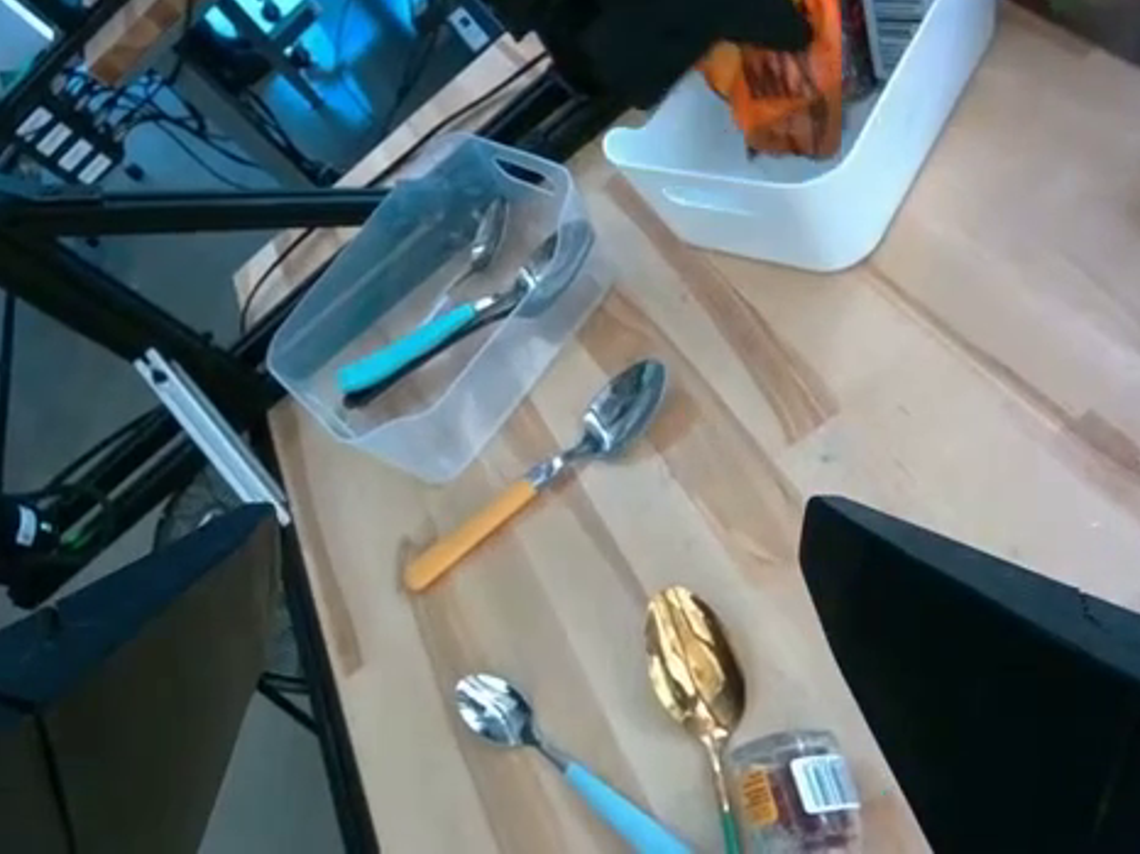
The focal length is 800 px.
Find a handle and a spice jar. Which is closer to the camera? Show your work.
Handle: at (431, 564), depth ≈ 46.0 cm
Spice jar: at (796, 791), depth ≈ 28.2 cm
Compare the depths: 28.2 < 46.0
Answer: spice jar
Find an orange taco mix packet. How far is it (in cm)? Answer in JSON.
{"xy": [779, 86], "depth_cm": 36.4}
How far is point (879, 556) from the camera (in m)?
0.09
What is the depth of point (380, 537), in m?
0.50
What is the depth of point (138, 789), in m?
0.07
